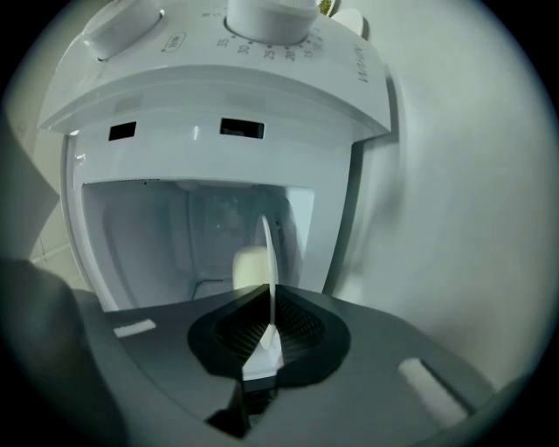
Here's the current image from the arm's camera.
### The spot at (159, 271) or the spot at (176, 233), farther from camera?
the spot at (176, 233)

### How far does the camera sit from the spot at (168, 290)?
about 21.3 centimeters

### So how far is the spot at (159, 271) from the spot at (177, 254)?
about 8.0 centimeters

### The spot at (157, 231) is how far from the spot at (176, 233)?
about 7.1 centimeters

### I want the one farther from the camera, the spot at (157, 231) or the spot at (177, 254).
the spot at (177, 254)

